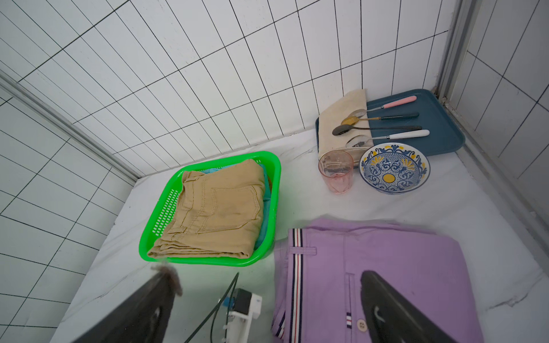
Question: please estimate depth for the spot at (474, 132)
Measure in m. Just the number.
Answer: 0.466

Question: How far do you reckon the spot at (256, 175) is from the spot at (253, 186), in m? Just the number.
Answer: 0.028

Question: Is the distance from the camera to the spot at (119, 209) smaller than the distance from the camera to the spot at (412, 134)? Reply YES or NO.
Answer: NO

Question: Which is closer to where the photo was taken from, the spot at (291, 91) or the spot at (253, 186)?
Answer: spot at (253, 186)

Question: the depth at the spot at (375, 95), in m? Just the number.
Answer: 0.568

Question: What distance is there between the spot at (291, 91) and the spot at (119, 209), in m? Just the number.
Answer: 0.809

